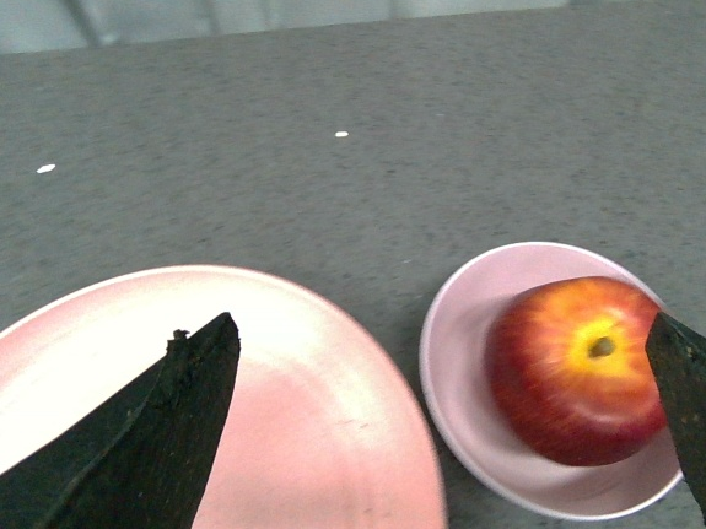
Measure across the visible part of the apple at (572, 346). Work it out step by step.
True size ≈ 6.9 cm
Opposite edges: (569, 280), (579, 465)
Apparent size = √((579 - 569)² + (465 - 280)²) = 185 px
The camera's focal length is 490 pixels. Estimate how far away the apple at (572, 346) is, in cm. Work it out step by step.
Depth = focal length · true size / apparent size = 490 · 6.9 / 185 = 18.3 cm
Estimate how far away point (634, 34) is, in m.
0.430
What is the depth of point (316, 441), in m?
0.218
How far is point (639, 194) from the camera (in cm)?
32.5
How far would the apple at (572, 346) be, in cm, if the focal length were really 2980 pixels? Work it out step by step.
Depth = focal length · true size / apparent size = 2980 · 6.9 / 185 = 111.1 cm
